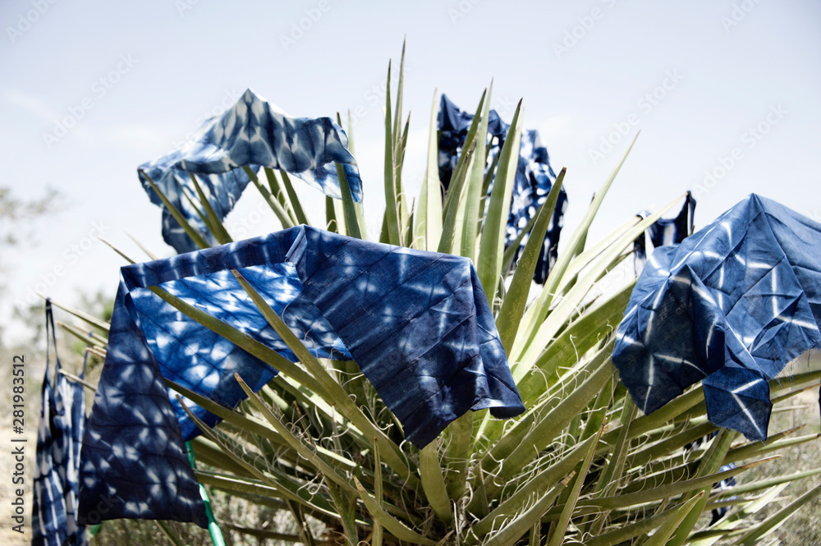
Input: What's the camera depth reading for the blue tie-dye cloth at pixel column 323, row 311, in cm? Just the number.
Output: 84.2
Input: Estimate the camera's range to point column 770, row 346. (in cm) Just the number.
Output: 82.4
Input: Calculate the distance from the blue tie-dye cloth at pixel column 323, row 311 to point column 338, row 254. (in cm) Just the number.
Output: 7.0
